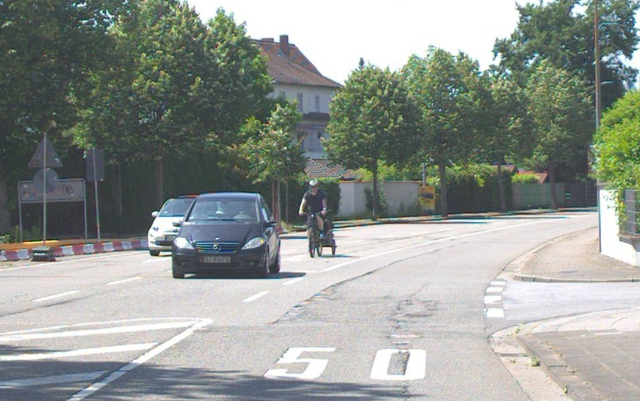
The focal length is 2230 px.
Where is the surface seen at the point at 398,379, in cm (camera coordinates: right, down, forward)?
(69, 156, 1957)

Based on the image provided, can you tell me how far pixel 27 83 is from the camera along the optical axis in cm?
6597

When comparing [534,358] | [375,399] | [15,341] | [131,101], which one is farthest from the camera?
[131,101]

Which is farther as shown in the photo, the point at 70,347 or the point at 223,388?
the point at 70,347

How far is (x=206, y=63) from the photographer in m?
78.1

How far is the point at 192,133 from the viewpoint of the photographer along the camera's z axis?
78039 mm

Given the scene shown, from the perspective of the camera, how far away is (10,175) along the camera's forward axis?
69.0 meters

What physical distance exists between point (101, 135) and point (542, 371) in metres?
58.9

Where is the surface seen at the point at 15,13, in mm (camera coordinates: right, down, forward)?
(-9027, -5517, 66329)

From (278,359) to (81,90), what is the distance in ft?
164

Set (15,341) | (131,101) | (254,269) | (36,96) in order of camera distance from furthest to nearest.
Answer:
(131,101)
(36,96)
(254,269)
(15,341)

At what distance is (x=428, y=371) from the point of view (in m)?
20.8

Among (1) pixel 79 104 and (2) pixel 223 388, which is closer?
(2) pixel 223 388

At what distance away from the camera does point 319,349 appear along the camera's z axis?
23793 mm

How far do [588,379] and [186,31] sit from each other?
62.0 meters

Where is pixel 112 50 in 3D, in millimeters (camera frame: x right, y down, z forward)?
(-6394, -4572, 68755)

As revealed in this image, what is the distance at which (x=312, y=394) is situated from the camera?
1798 cm

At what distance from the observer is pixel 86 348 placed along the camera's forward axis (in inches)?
936

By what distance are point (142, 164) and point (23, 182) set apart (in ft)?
33.6

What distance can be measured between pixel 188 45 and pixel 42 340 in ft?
177

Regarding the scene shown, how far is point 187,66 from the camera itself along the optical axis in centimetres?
7801

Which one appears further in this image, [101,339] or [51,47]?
[51,47]

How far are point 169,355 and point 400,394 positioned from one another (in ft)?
17.1
